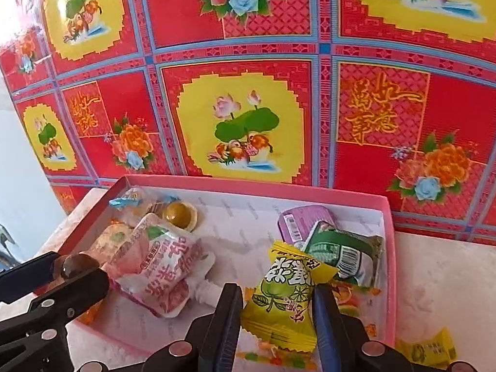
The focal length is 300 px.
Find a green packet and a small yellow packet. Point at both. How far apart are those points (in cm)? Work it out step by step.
Green packet: at (350, 252), depth ≈ 20.1 cm
Small yellow packet: at (277, 313), depth ≈ 10.6 cm
Offset in the image plane ≈ 5.1 cm
Depth offset = 20.1 - 10.6 = 9.5 cm
Distance = √(offset in the image plane² + depth offset²) = √(5.1² + 9.5²) = 10.8 cm
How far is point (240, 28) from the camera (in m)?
0.184
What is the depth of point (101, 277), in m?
0.144
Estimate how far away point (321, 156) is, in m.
0.241
